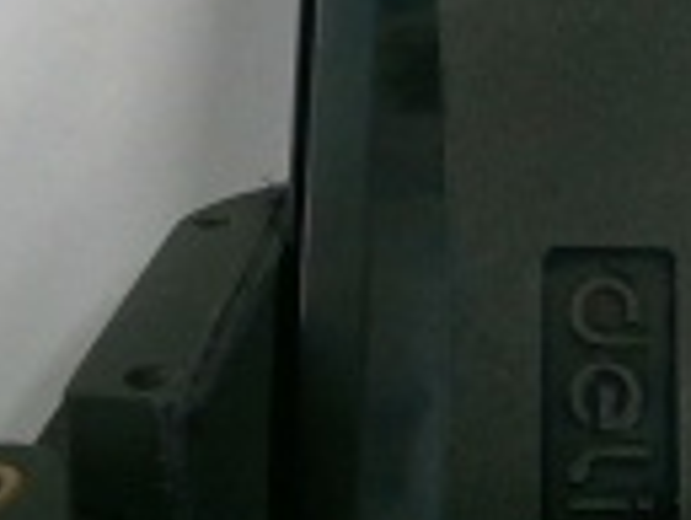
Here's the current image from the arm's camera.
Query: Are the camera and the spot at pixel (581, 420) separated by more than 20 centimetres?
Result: no
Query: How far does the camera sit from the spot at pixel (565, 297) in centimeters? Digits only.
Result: 7.9
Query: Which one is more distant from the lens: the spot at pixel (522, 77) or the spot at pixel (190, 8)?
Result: spot at pixel (190, 8)
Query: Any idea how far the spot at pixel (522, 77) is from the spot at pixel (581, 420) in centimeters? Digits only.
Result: 2.4
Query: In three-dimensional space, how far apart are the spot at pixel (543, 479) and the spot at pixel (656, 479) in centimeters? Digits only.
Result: 0.7
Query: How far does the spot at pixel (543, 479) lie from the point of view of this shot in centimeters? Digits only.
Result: 7.7
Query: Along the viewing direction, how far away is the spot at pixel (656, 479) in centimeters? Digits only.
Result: 7.6
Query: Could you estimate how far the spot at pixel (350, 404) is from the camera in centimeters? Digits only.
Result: 8.0
